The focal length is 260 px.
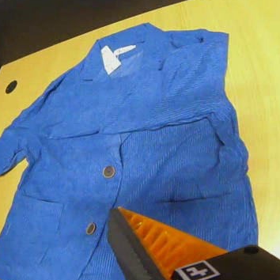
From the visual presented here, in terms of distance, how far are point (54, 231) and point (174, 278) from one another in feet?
1.22

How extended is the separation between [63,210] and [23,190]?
0.14m

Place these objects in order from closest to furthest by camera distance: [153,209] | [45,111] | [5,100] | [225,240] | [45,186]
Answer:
[225,240] → [153,209] → [45,186] → [45,111] → [5,100]

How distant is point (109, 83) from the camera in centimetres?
52.2

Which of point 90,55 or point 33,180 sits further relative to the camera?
point 90,55

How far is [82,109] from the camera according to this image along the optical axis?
519mm

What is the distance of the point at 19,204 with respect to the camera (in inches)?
18.86

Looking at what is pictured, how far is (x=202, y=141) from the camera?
38.0 centimetres

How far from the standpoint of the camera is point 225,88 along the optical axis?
16.15 inches

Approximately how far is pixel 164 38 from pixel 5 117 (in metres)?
0.51

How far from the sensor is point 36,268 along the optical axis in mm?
371

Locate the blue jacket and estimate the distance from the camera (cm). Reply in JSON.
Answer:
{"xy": [133, 165], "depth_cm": 41.1}

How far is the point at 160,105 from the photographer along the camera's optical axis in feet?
1.43

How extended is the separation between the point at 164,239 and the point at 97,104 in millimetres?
424

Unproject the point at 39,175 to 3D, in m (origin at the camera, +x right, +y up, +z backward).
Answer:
(-0.204, -0.089, -0.494)

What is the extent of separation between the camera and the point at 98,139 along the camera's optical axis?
0.47m

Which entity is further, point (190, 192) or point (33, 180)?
point (33, 180)

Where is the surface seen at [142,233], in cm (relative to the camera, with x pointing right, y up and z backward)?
(0.5, -5.4, -12.5)
